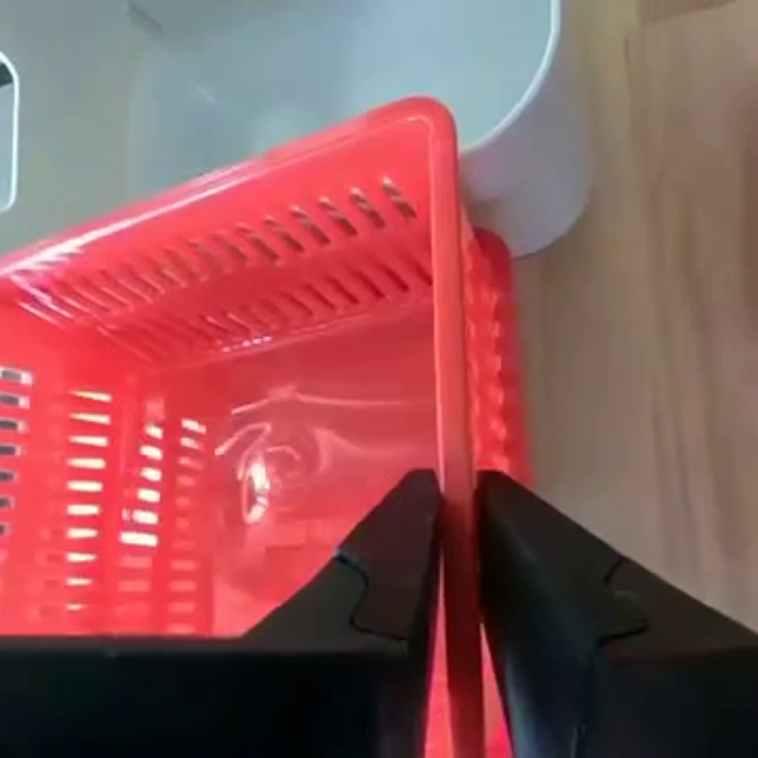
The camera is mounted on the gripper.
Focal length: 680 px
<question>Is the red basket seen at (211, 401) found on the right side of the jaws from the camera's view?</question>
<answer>no</answer>
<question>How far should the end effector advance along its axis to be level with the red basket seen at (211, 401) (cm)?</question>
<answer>10.3 cm</answer>
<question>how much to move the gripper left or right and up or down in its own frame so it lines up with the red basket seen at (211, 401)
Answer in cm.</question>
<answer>left: 7.1 cm / down: 2.2 cm</answer>
